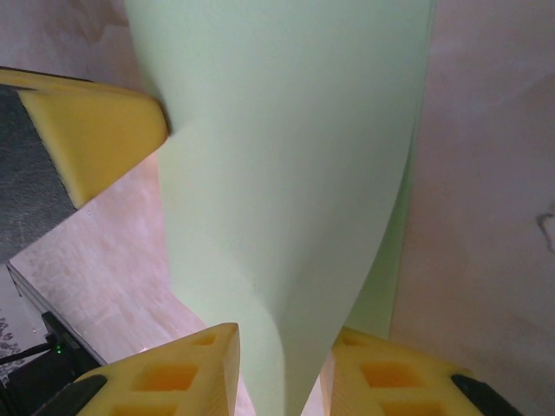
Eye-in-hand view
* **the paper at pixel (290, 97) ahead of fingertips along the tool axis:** 1.8 cm.
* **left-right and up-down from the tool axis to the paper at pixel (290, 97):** 0.2 cm right, then 6.1 cm up.
